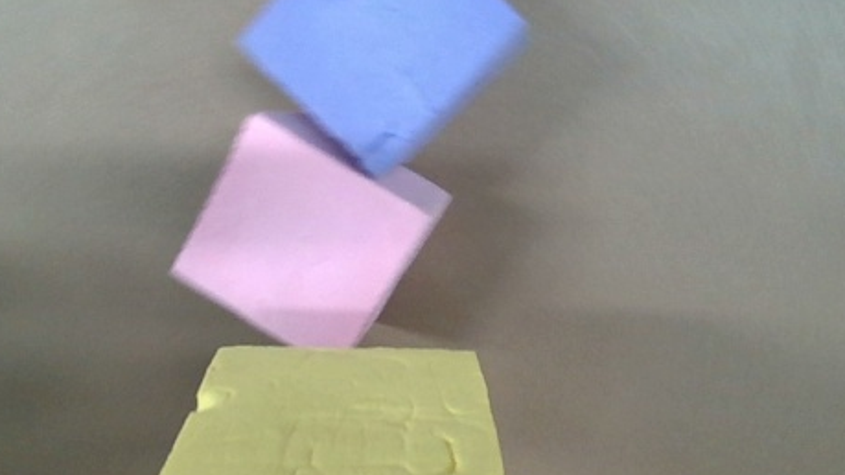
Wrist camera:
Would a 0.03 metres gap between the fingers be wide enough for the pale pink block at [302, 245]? Nope
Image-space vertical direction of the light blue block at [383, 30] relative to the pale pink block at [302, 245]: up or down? Up
